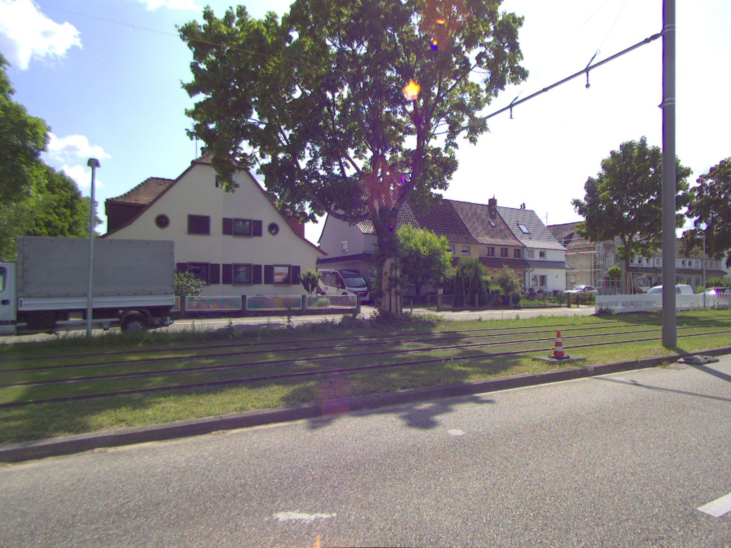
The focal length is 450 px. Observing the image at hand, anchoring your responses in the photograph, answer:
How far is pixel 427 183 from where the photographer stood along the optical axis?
19.0m

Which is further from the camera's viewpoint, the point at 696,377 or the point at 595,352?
the point at 595,352

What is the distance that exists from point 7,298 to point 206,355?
629 cm

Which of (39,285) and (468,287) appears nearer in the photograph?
(39,285)

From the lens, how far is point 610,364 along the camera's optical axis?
845cm

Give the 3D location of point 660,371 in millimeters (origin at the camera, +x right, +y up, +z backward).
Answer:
(5229, -1671, -7827)

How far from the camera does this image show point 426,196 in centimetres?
1981

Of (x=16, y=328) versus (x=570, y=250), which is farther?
(x=570, y=250)

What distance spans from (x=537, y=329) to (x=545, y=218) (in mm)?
51287

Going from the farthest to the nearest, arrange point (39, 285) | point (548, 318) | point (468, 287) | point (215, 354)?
1. point (468, 287)
2. point (548, 318)
3. point (39, 285)
4. point (215, 354)

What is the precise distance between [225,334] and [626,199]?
22.5m

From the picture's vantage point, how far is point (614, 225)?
25239 millimetres

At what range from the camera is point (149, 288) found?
13388mm

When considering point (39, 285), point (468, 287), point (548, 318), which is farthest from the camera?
point (468, 287)

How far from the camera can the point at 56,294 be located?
1232cm

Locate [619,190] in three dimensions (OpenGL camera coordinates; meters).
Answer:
(14.41, 4.54, -25.14)

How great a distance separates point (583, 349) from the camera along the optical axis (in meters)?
10.0

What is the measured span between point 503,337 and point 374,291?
253 inches

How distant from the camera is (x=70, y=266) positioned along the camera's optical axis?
41.0ft

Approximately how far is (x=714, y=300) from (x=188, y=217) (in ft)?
113

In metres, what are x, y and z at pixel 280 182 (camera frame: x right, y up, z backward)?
(-3.18, 3.30, -16.96)

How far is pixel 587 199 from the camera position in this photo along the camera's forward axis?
86.5 ft

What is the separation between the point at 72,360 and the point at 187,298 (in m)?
14.3
